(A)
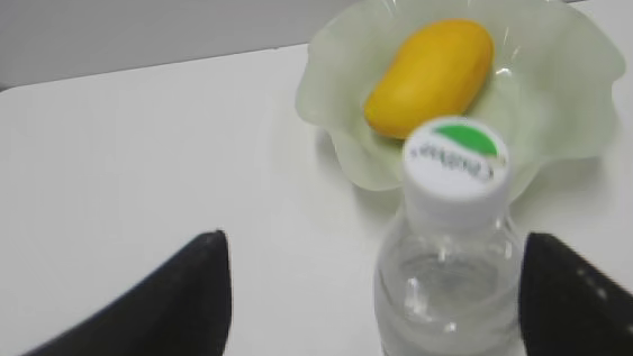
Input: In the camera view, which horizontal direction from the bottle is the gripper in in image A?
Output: left
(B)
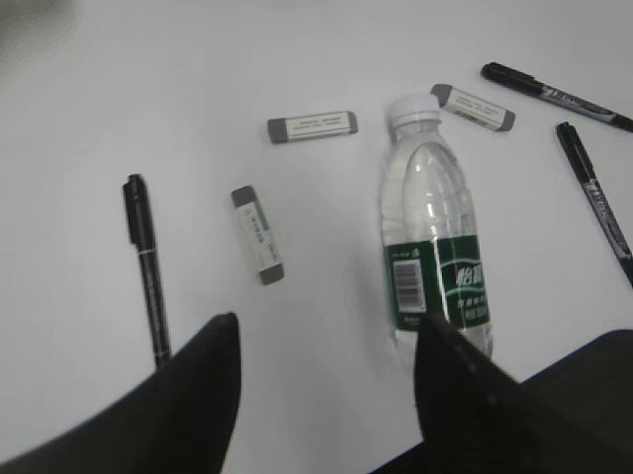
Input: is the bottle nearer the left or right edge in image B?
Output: right
